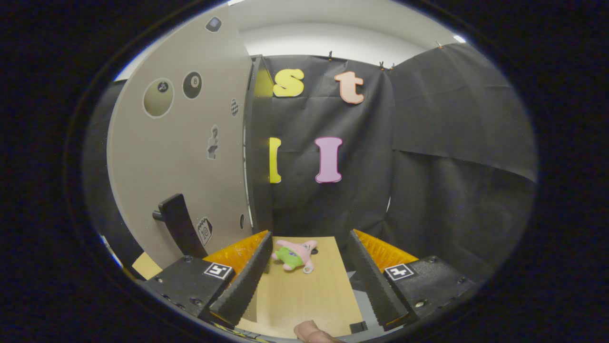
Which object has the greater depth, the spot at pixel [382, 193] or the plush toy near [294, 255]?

The spot at pixel [382, 193]

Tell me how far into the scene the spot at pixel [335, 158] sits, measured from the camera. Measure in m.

0.895 meters

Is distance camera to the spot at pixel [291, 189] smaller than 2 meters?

Yes

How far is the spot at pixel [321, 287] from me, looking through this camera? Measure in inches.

18.5 inches

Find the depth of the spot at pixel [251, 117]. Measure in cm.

38.8 centimeters

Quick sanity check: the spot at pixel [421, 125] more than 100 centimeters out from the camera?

No

